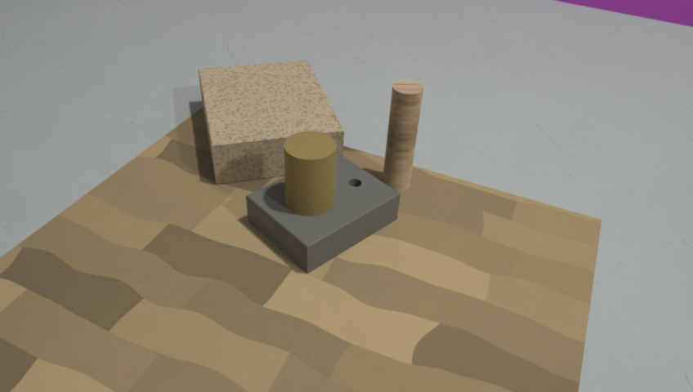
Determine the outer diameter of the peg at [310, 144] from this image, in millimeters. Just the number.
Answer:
29
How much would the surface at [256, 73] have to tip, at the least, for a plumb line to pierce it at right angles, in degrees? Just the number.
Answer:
0
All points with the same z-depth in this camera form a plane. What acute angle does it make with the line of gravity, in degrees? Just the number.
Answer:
39
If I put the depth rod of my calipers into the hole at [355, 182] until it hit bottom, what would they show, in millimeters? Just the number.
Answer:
6
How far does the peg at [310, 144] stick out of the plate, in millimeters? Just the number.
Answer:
40
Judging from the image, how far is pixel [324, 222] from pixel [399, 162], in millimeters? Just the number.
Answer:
75
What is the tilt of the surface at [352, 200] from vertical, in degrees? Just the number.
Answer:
90
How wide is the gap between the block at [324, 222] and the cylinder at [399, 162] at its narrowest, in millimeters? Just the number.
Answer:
18
